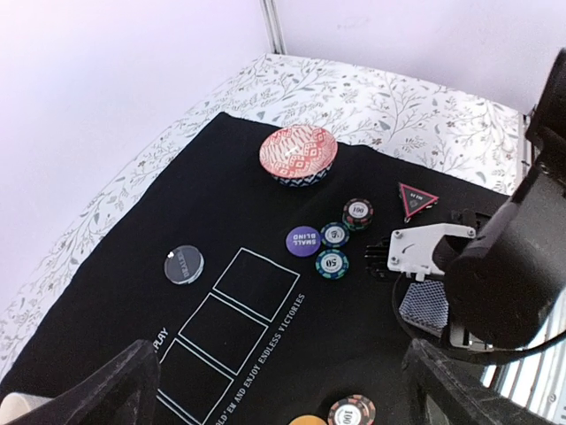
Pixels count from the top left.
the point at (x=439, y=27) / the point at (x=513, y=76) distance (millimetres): 203
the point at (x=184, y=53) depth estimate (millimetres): 611
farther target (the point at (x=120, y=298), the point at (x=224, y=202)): point at (x=224, y=202)
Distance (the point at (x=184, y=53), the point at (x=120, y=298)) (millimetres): 538
